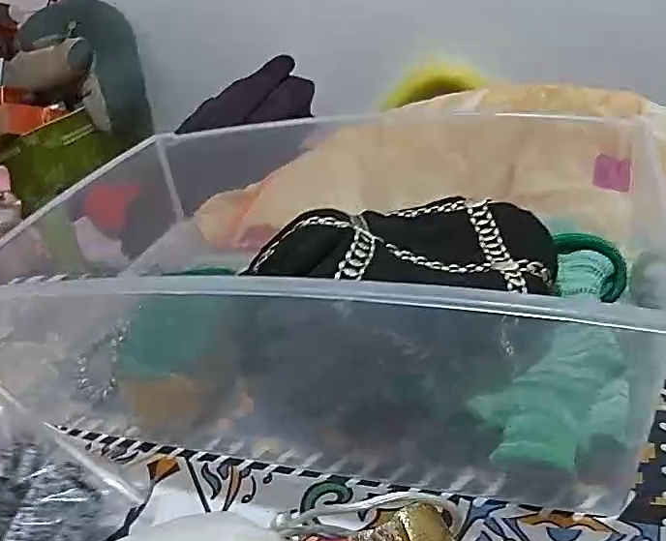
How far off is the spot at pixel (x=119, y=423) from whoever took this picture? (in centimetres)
21.3 centimetres from the camera.

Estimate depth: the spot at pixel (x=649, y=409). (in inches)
Around 4.9 inches.

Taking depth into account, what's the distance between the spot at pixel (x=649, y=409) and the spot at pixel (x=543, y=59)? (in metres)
That's roughly 1.493 metres.

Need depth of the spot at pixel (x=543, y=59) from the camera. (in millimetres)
Around 1419 millimetres.

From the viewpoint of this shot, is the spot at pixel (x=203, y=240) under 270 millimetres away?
No

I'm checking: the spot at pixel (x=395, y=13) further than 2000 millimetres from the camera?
No

